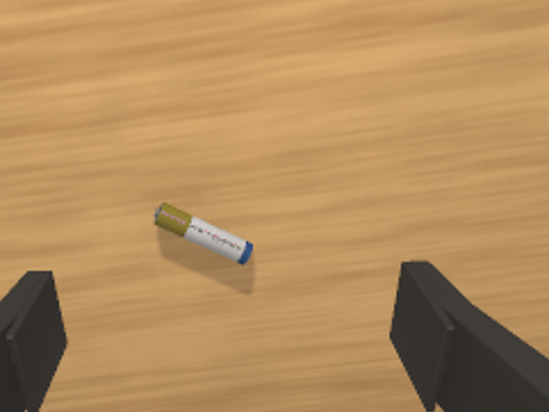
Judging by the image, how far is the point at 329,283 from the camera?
0.781 ft

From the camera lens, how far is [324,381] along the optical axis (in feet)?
0.851

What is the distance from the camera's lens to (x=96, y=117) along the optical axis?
0.196 metres

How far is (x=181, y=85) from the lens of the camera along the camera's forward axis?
19.7cm

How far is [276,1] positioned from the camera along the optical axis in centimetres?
19.2

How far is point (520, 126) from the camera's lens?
223 millimetres

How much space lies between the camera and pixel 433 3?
0.658 feet

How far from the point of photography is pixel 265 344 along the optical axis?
24.6cm

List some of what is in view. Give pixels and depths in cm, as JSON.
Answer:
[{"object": "battery", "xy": [203, 233], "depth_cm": 20.9}]
